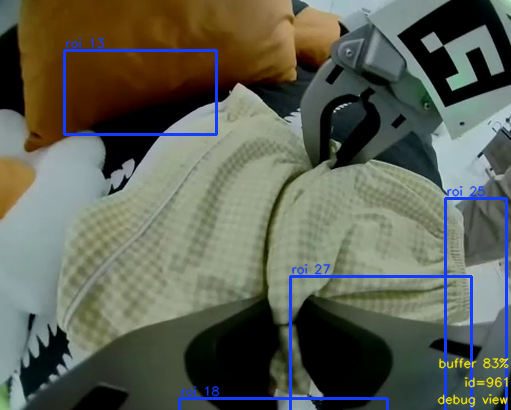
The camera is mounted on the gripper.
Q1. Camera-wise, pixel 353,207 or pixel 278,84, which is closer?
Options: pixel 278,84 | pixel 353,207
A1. pixel 353,207

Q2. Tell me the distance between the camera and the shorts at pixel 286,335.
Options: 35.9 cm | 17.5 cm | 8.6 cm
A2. 8.6 cm

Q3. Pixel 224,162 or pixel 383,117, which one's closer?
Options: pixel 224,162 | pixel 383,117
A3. pixel 383,117

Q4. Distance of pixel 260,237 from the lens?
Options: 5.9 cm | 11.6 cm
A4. 11.6 cm

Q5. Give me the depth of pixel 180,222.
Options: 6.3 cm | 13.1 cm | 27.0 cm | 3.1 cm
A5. 13.1 cm

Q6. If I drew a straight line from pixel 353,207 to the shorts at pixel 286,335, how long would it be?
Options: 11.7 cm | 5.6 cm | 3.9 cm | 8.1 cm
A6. 11.7 cm

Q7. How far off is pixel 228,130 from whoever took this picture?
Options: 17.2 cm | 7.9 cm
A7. 17.2 cm

